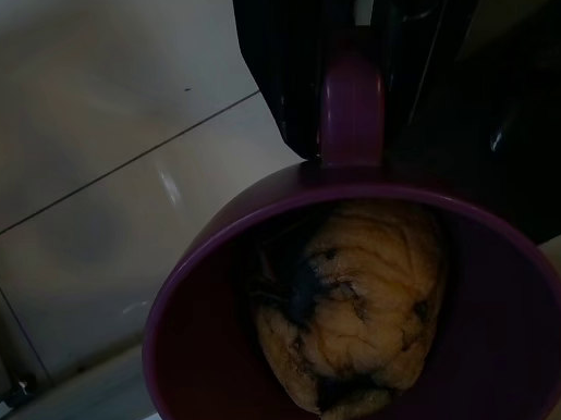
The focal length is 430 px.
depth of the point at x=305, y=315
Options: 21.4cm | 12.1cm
12.1cm
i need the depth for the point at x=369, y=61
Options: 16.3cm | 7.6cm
7.6cm
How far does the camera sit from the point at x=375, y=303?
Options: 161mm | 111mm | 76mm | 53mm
111mm
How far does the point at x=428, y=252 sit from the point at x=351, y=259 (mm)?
22mm.
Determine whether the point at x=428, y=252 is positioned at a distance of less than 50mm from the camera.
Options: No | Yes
No
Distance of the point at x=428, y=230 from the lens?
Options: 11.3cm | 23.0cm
11.3cm
